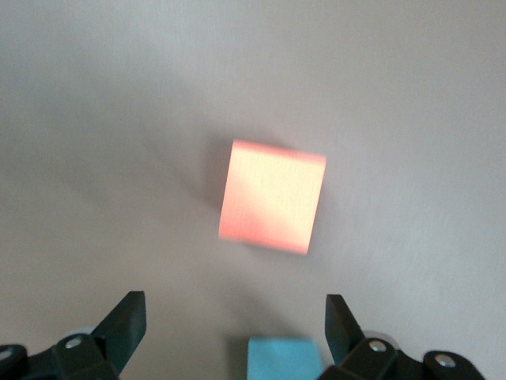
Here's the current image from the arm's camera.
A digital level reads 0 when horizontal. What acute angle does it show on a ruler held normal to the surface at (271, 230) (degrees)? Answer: 89 deg
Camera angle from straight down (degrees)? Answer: 7 deg
